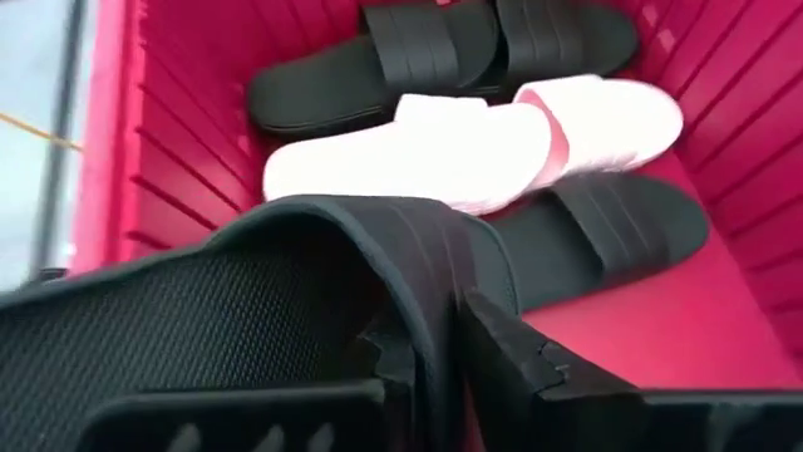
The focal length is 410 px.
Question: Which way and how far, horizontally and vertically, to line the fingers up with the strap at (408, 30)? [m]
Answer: 0.008 to the left; 0.099 up

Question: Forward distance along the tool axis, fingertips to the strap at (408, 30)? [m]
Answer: 0.301

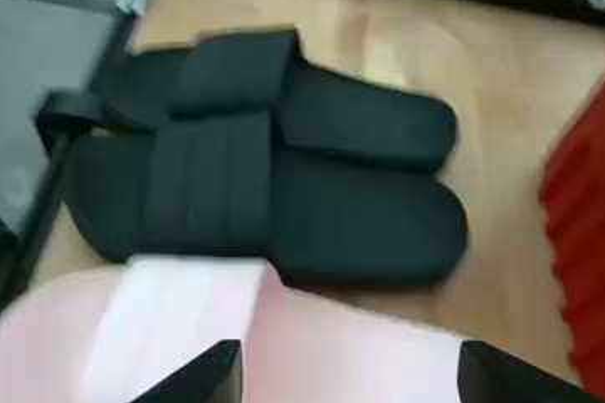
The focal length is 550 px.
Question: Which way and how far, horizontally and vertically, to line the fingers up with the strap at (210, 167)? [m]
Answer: 0.056 to the left; 0.005 up

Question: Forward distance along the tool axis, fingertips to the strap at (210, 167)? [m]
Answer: 0.197

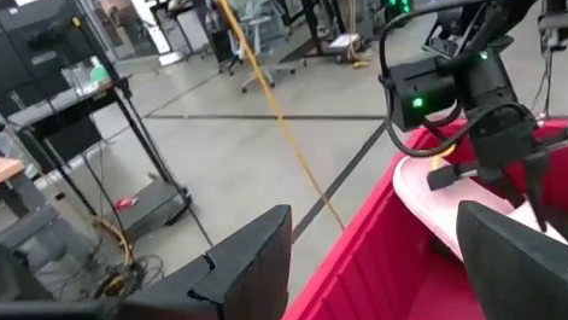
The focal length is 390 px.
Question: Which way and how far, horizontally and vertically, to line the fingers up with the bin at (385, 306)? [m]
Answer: 0.053 to the right; 0.311 down

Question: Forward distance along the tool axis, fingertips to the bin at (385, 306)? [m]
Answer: 0.308

